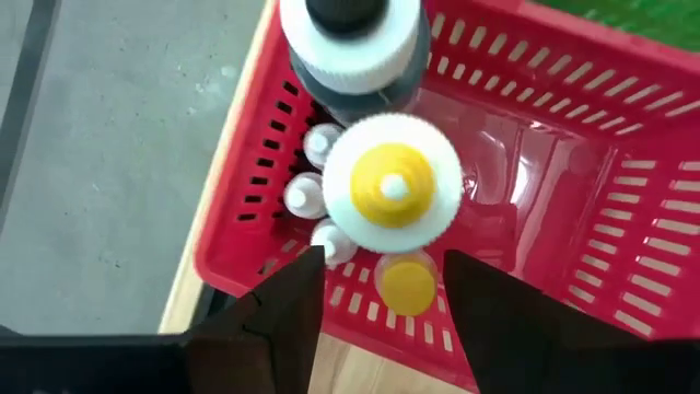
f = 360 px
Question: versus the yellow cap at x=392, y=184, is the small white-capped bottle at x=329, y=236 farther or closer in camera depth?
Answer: farther

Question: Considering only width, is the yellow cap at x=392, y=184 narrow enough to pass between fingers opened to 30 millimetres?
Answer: yes

